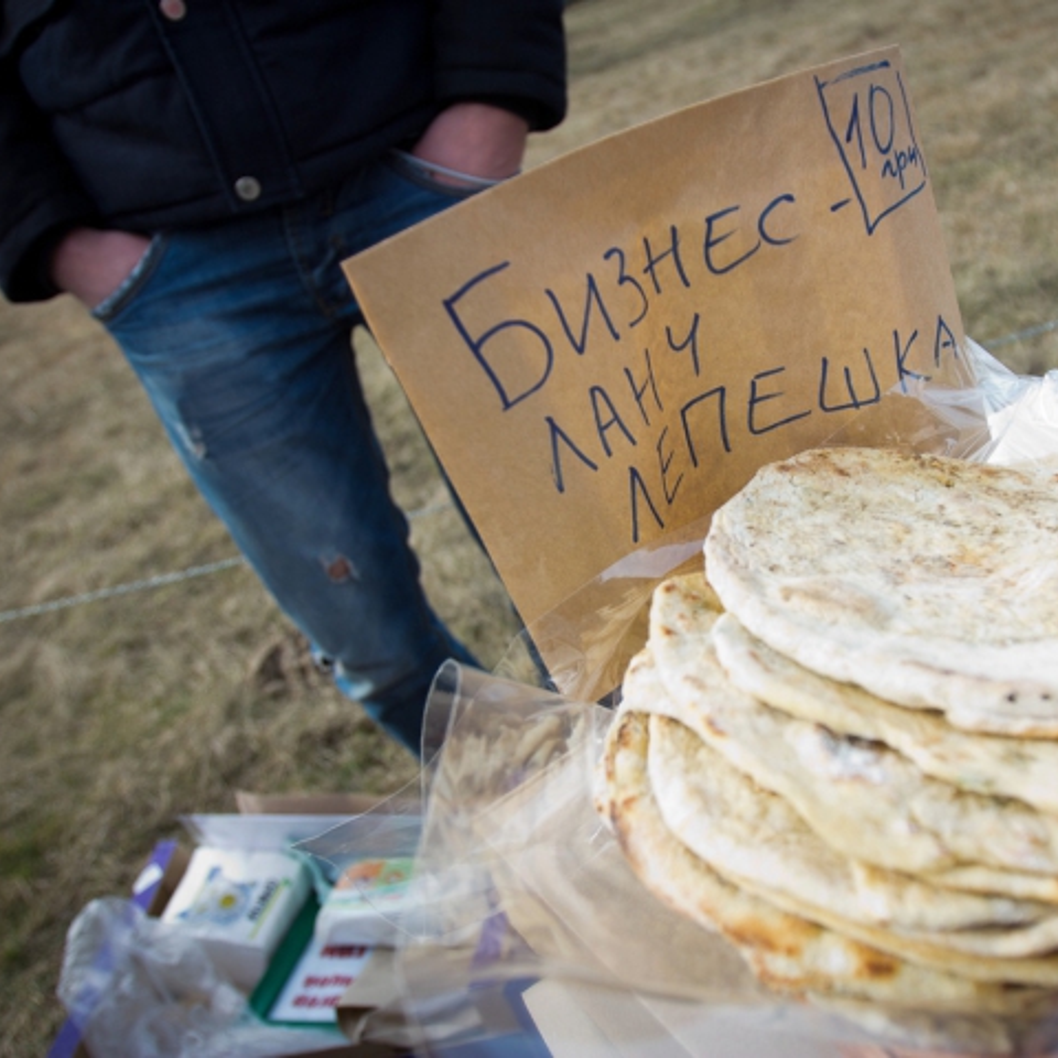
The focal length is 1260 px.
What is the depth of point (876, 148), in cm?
67.3
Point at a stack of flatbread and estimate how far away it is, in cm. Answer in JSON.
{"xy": [951, 735], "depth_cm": 46.3}
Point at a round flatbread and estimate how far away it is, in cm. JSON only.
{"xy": [871, 774], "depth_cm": 46.1}
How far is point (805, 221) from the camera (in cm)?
66.1
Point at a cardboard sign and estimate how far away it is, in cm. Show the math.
Location: (668, 314)
Opposite edges: (435, 446), (924, 164)
Size in the image = √((924 − 435)² + (446 − 164)²) = 564 px
True size ≈ 28.3 cm
Distance from the camera = focal length × true size ÷ size in the image = 1260 × 28.3 ÷ 564 = 63.2 cm
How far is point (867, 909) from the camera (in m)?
0.43
